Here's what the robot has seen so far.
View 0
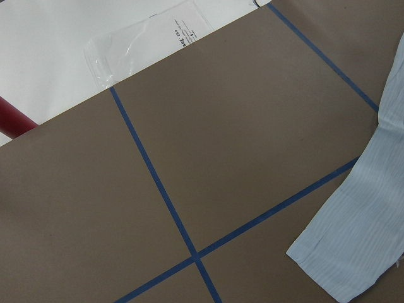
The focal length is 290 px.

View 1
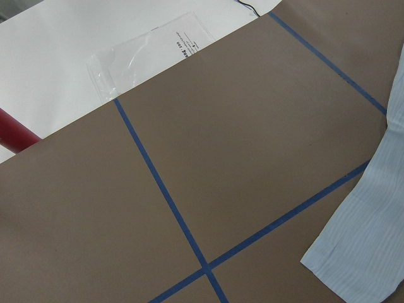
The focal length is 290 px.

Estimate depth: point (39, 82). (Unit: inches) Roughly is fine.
33
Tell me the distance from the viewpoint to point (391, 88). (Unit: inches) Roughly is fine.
21
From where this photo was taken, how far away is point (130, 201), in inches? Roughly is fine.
20
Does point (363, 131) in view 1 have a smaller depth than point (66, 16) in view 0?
Yes.
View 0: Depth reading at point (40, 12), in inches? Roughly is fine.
37
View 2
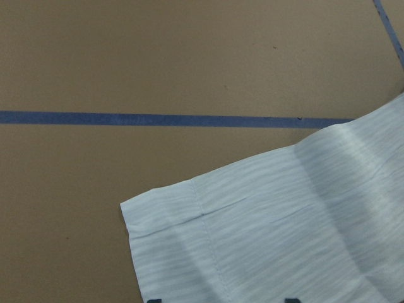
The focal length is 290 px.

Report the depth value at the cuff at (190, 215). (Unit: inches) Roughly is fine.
8
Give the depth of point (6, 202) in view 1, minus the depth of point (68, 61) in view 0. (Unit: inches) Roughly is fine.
-11
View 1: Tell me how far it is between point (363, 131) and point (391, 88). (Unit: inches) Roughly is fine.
4
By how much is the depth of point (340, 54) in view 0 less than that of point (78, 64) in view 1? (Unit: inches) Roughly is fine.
11
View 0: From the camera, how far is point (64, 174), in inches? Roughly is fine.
22
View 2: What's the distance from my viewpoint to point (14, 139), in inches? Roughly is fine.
8
